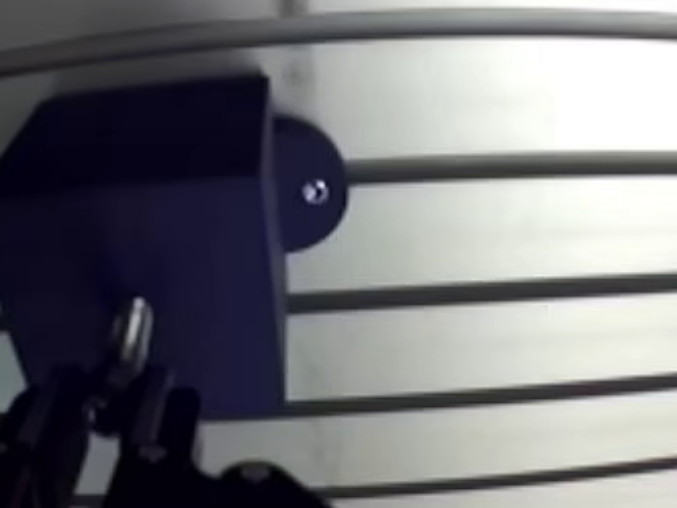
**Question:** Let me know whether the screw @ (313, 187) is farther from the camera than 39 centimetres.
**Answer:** Nope

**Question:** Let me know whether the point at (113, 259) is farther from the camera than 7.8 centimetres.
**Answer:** Yep

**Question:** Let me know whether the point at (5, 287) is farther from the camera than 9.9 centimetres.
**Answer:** Yep

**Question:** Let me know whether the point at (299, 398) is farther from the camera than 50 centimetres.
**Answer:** Nope

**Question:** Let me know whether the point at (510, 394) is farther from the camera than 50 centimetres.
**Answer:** Nope

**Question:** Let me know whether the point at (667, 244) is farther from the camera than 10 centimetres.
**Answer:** Yep

